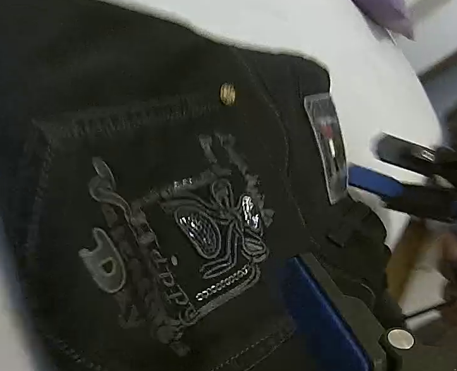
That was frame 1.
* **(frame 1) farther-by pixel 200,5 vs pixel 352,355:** 29 centimeters.
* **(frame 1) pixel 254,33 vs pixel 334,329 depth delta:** 34 centimeters.
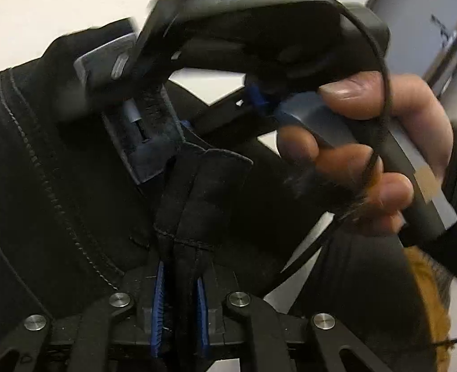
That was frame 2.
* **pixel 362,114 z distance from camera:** 11 centimeters.
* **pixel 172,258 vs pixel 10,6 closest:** Pixel 172,258.
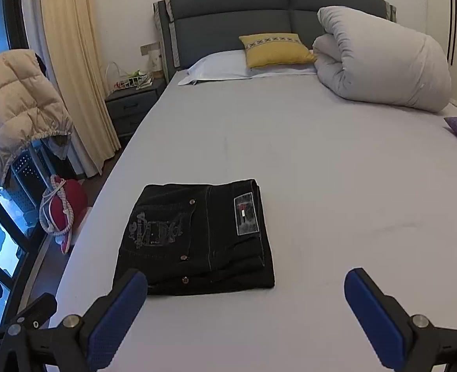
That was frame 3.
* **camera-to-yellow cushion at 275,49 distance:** 124 centimeters.
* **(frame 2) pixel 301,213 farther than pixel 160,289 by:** 12 centimeters.
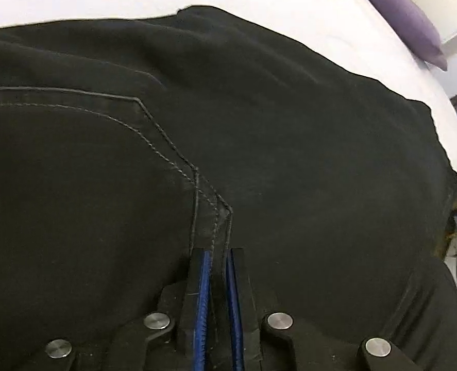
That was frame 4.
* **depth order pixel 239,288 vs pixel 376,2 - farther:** Pixel 376,2.
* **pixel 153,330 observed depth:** 7 centimeters.
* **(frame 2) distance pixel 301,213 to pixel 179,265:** 13 centimeters.
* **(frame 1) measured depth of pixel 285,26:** 50 centimeters.
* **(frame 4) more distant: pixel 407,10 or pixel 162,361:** Pixel 407,10.
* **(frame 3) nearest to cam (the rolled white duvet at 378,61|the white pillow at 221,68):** The rolled white duvet.
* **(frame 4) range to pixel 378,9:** 88 centimeters.
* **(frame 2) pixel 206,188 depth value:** 10 centimeters.
